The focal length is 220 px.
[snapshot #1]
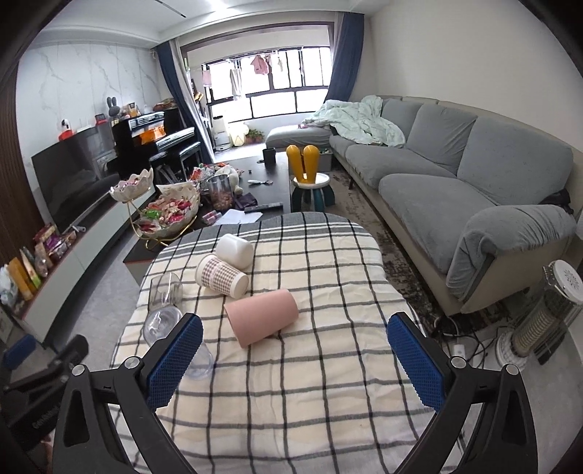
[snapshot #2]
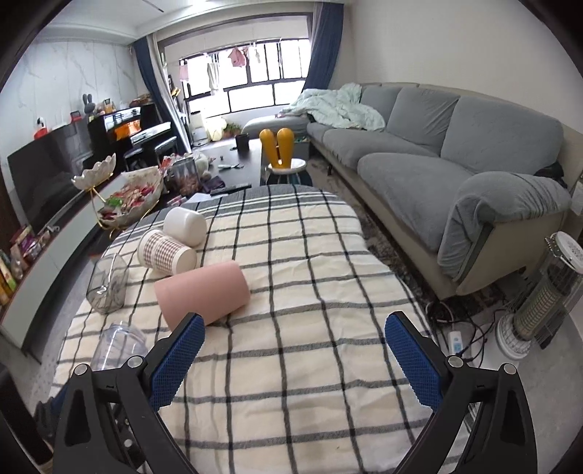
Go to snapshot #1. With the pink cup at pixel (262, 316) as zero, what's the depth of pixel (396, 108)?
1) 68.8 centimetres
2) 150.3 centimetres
2) 150.3 centimetres

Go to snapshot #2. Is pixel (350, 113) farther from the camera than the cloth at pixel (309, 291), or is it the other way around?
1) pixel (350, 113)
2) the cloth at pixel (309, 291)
1) pixel (350, 113)

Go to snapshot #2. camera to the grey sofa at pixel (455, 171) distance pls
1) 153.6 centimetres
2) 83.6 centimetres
2) 83.6 centimetres

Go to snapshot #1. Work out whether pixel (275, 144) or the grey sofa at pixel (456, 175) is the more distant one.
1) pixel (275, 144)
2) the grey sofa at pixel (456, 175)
1) pixel (275, 144)

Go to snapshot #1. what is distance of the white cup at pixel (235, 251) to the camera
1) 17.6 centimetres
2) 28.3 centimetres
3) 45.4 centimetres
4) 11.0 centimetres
3) 45.4 centimetres

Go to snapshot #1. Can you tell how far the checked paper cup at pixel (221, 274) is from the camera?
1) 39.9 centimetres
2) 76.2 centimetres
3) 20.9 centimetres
1) 39.9 centimetres

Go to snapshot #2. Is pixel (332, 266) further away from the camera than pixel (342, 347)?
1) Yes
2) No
1) Yes

